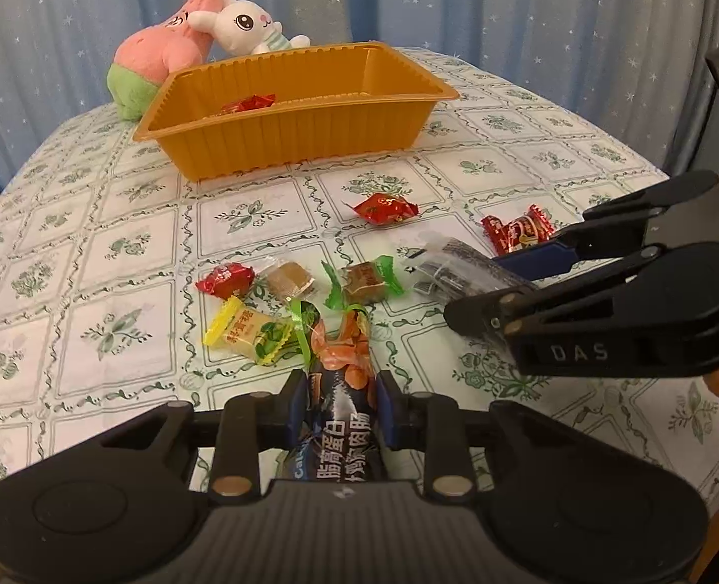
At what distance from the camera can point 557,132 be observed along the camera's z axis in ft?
1.256

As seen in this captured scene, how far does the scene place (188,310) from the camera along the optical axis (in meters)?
0.203

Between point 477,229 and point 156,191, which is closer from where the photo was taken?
point 477,229

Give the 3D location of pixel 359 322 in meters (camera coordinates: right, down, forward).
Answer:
(0.000, 0.014, 0.169)

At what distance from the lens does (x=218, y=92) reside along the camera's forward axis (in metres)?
0.380

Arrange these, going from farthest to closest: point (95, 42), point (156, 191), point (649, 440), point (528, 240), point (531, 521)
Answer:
1. point (95, 42)
2. point (156, 191)
3. point (528, 240)
4. point (649, 440)
5. point (531, 521)

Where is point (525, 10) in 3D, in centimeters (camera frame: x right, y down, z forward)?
(41.4, -67.8, 65.6)

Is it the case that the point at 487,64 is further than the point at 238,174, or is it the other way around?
the point at 487,64

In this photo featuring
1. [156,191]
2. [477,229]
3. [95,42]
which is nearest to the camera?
[477,229]

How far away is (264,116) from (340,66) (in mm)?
209

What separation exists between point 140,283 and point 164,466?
0.635 feet

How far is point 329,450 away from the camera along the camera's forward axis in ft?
0.405

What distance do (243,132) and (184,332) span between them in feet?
0.537

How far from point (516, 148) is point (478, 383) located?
0.277 meters

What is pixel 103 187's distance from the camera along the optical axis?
0.305m

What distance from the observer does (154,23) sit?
627mm

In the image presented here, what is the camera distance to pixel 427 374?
17.6 cm

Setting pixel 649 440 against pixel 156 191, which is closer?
pixel 649 440

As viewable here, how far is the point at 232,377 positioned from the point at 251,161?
0.651ft

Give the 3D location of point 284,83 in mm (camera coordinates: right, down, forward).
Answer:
(-88, -251, 396)

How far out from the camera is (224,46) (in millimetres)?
428

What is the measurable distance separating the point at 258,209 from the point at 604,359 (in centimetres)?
24.5

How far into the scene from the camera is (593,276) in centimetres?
11.3
